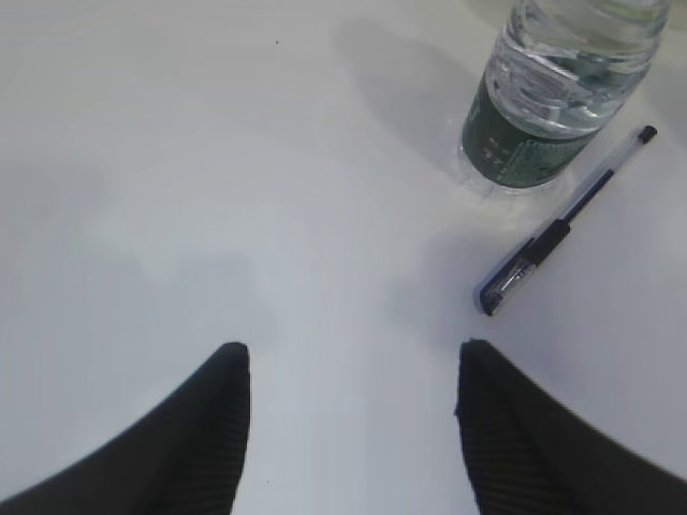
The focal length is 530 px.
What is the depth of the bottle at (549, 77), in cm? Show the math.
Actual span ≈ 5.6 cm
Edge pixels: (492, 52), (619, 108)
Span in the image = √((619 - 492)² + (108 - 52)²) = 139 px
Distance from the camera = focal length × actual span / span in the image = 530 × 5.6 / 139 = 21.4 cm
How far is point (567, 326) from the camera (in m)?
0.287
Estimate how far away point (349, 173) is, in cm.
31.6
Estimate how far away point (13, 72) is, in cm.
34.0
